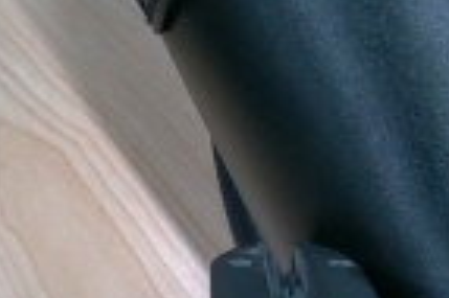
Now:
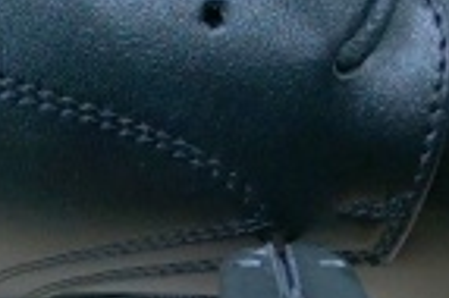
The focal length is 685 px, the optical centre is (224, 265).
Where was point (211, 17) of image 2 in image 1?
out of view
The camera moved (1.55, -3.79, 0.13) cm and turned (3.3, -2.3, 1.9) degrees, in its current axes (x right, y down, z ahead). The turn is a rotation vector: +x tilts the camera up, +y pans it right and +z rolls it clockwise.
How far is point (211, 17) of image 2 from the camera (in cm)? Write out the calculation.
Same point in image 1: out of view, so can't triangulate
Depth ≈ 9.0 cm
